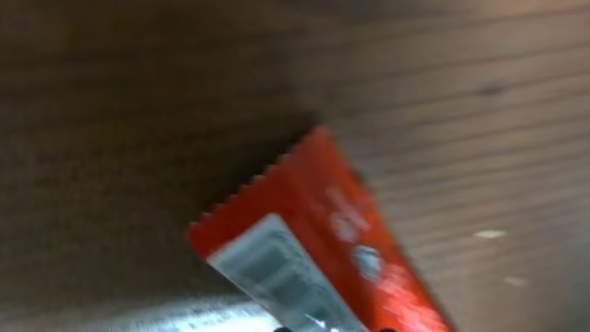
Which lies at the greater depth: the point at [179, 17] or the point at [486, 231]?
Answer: the point at [486, 231]
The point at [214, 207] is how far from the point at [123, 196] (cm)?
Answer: 1.7 cm
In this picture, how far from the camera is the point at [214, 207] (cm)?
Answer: 10.0 cm
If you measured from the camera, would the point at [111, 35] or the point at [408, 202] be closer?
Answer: the point at [111, 35]
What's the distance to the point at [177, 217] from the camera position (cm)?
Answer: 9.8 cm
